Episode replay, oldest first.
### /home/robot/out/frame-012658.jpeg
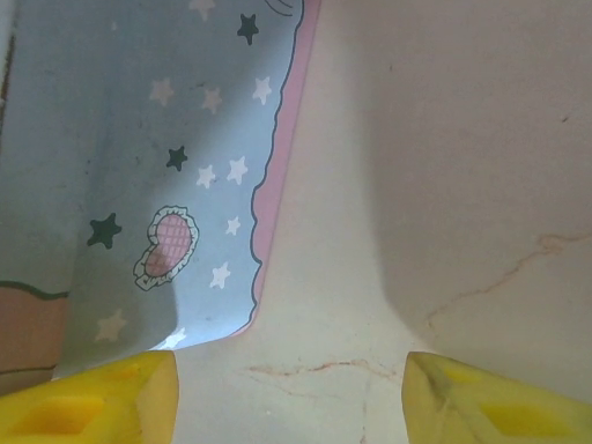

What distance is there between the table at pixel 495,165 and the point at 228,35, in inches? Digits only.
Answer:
2.4
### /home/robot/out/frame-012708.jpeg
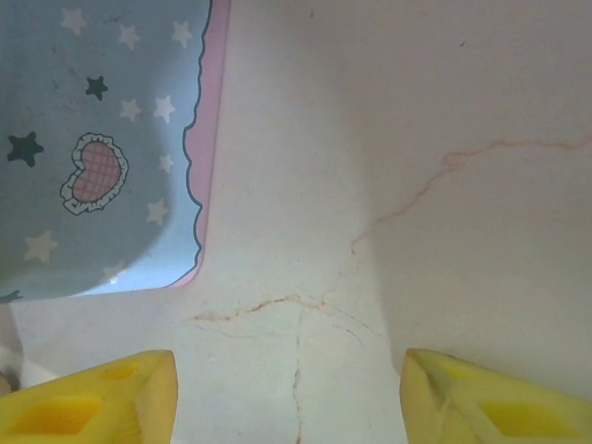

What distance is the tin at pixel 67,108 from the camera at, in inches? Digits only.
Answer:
3.3
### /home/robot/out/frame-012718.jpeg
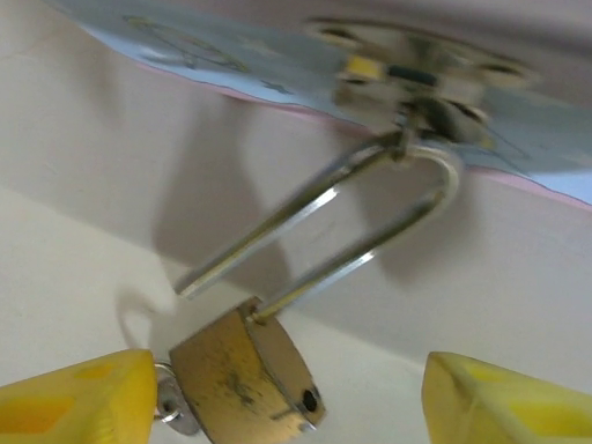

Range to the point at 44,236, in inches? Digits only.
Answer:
5.0
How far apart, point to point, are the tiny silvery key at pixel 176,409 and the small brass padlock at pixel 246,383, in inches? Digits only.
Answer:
1.3
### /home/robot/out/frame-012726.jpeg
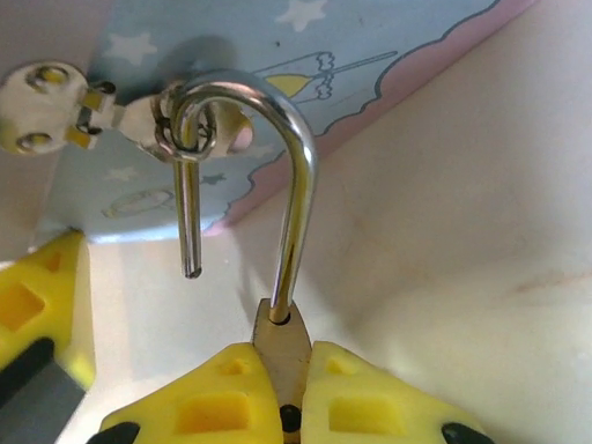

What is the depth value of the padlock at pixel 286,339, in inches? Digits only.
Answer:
3.6
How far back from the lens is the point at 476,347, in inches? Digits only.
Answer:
3.2
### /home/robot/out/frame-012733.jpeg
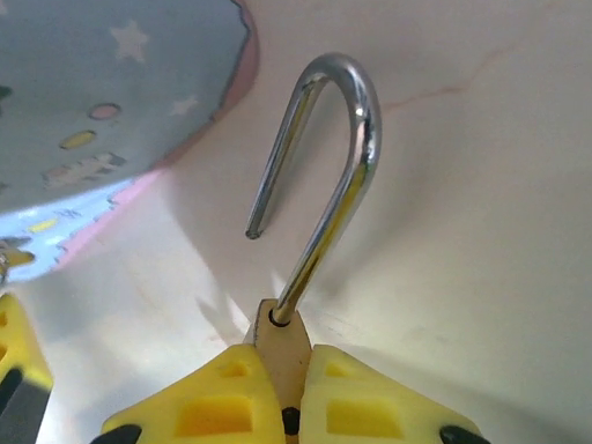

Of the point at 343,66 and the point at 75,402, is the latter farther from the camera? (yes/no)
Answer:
Yes
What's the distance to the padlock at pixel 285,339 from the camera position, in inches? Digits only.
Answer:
3.6
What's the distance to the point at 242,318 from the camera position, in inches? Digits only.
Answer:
4.8
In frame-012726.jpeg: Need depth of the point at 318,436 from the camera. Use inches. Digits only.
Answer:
2.4
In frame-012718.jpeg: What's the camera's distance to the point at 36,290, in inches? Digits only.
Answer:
5.0
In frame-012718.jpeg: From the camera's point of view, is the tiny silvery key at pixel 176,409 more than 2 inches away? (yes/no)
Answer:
Yes
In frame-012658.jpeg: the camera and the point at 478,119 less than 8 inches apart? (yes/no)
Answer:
Yes
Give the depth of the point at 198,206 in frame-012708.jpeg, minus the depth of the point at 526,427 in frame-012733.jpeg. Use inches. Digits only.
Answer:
1.7
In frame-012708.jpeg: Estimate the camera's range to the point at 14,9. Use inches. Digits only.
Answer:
2.7
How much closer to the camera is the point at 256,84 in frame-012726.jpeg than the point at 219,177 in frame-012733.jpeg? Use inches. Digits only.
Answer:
1.9
